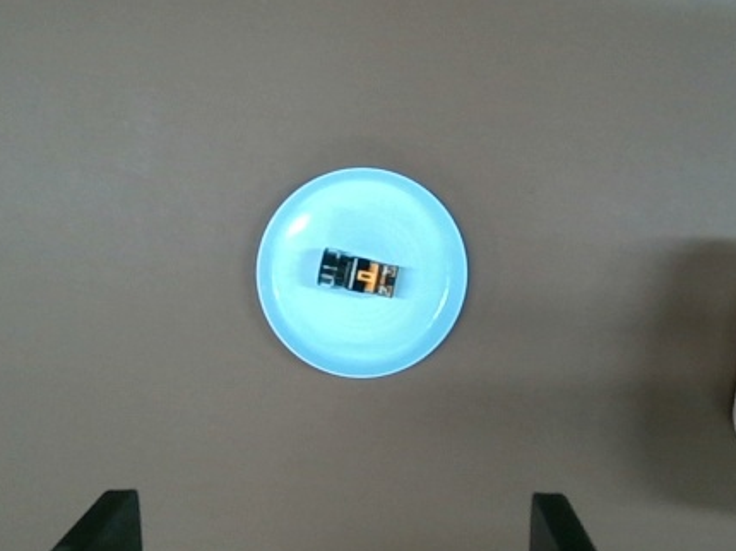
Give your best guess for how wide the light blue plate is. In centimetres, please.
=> Around 18.6 cm.
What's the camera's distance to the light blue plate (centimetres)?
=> Around 59.9 cm.
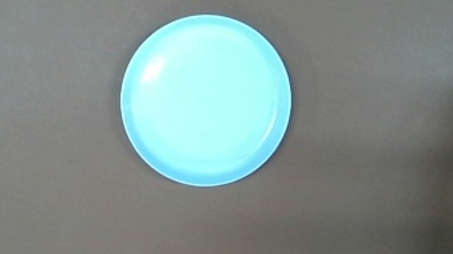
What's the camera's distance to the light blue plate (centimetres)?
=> Around 57.3 cm.
